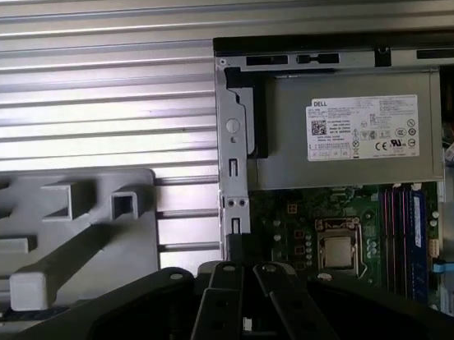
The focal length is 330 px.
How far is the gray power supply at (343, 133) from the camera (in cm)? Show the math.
Physical span ≈ 7.6 cm
Opposite edges: (341, 73), (346, 183)
Apparent span = √((346 − 341)² + (183 − 73)²) = 110 px
Depth = focal length × physical span / apparent span = 330 × 7.6 / 110 = 22.8 cm
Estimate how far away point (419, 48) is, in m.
0.211
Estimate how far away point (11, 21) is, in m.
0.376
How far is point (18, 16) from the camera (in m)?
0.375
